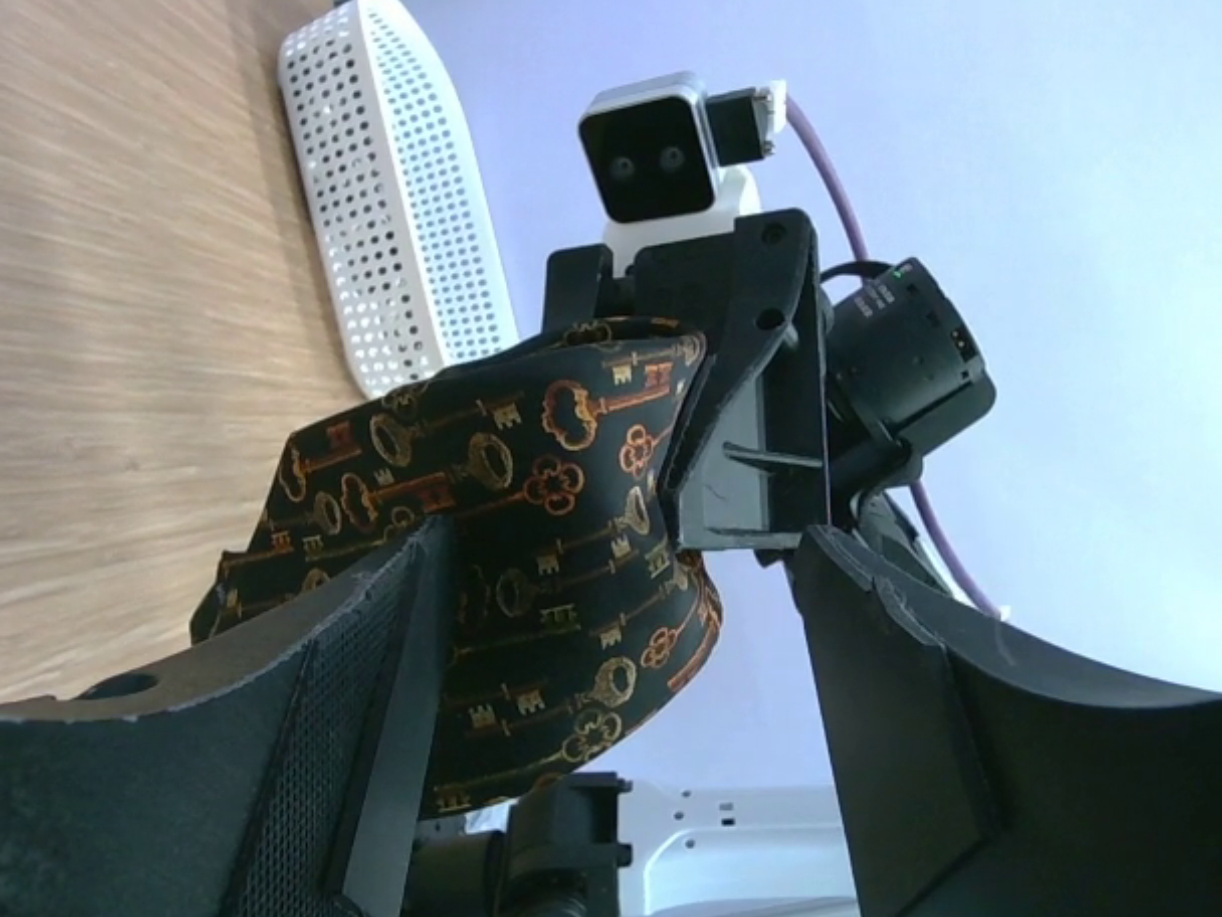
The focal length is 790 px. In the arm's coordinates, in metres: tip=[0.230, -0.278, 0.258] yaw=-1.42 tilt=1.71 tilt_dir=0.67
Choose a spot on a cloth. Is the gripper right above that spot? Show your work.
Cloth: at (537, 443)
Where the gripper would land: (627, 545)
Error right in the image: about -0.026 m
Error up in the image: about -0.007 m (measured in the arm's xy plane; from this camera angle, the point appears above the landing spot)
Image right, in the arm's axes = (cos(yaw), sin(yaw)) = (cos(-1.42), sin(-1.42)) = (0.150, -0.989)
Image up, in the arm's axes = (-sin(yaw), cos(yaw)) = (0.989, 0.150)
Move = error right * image right + error up * image up = -0.026 * (0.150, -0.989) + (-0.007) * (0.989, 0.150) = (-0.011, 0.025) m
Goal = tip + move = (0.230, -0.278) + (-0.011, 0.025) = (0.219, -0.253) m
Distance to move = sqrt((-0.011)^2 + 0.025^2) = 0.027 m
Lined up (within 0.02 m)? 0.027 >= 0.02, so no
